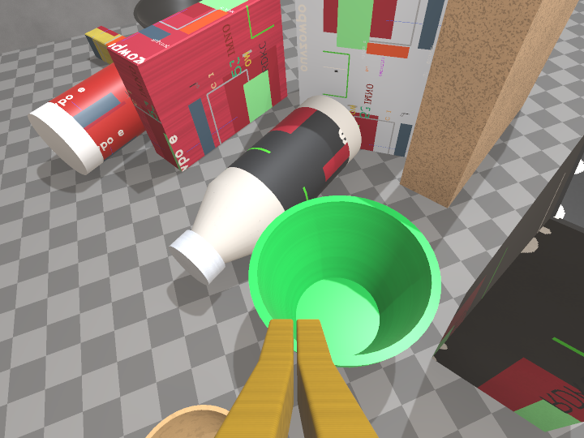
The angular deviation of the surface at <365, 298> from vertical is 90°.
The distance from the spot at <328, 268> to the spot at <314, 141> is 0.076 m.
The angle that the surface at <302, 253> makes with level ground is 74°.
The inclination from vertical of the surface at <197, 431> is 18°.
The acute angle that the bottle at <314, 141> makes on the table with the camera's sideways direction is 52°.
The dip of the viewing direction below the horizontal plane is 53°.
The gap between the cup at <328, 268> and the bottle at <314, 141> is 0.017 m.
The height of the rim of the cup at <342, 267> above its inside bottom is 0.053 m.
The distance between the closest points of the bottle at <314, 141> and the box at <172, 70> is 0.050 m.
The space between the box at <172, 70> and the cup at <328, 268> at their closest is 0.120 m.
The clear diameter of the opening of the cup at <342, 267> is 0.074 m.
